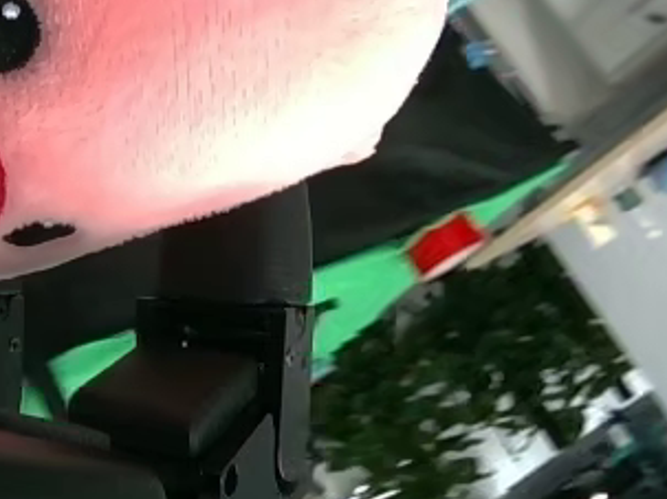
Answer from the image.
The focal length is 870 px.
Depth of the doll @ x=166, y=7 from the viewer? 0.08 metres
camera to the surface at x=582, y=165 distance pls 2.31 metres
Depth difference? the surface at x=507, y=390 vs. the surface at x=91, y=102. 5.02 metres
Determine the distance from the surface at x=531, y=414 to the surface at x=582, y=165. 3.06 metres
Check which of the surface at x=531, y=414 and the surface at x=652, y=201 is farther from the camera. the surface at x=531, y=414
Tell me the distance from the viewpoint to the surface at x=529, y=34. 2.27 metres
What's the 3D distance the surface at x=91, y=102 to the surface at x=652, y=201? 2.58 metres
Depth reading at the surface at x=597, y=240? 2.67 metres
